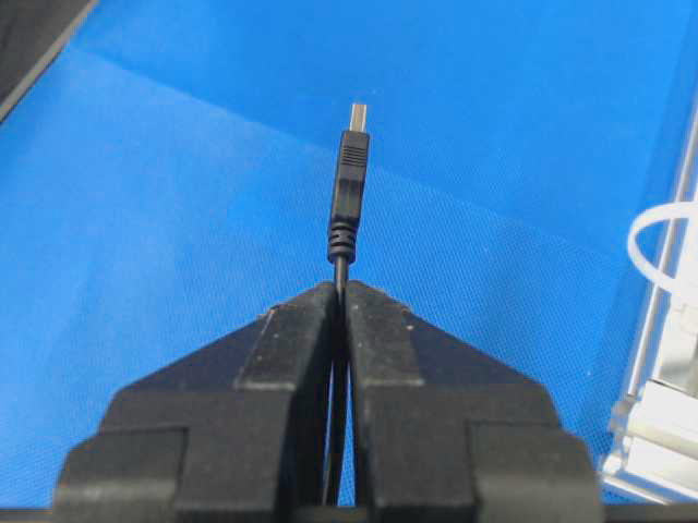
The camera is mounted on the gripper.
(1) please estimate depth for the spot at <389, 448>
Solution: The estimated depth of the spot at <389, 448> from the camera is 7.1 cm.
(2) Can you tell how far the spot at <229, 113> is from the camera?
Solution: From the lens, the spot at <229, 113> is about 29.1 cm away.
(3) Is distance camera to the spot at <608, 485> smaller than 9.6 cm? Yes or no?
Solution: no
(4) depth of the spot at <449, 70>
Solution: Looking through the camera, the spot at <449, 70> is about 29.8 cm away.
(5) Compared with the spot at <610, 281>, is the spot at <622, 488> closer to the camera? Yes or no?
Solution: yes
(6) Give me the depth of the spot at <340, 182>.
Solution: From the viewpoint of this photo, the spot at <340, 182> is 16.8 cm away.
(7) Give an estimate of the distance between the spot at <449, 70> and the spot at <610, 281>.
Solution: Straight-line distance, the spot at <449, 70> to the spot at <610, 281>: 11.1 cm.
